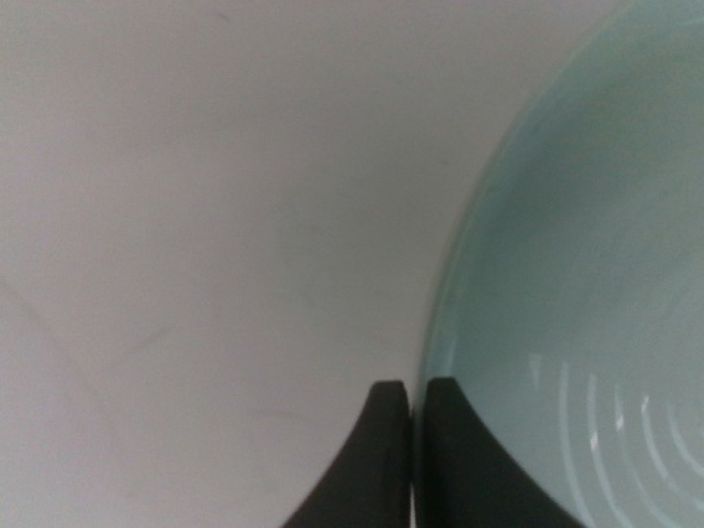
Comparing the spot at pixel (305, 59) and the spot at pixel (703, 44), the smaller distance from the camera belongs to the spot at pixel (703, 44).
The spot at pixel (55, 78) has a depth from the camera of 19.3 cm.
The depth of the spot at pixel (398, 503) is 8.0 cm.
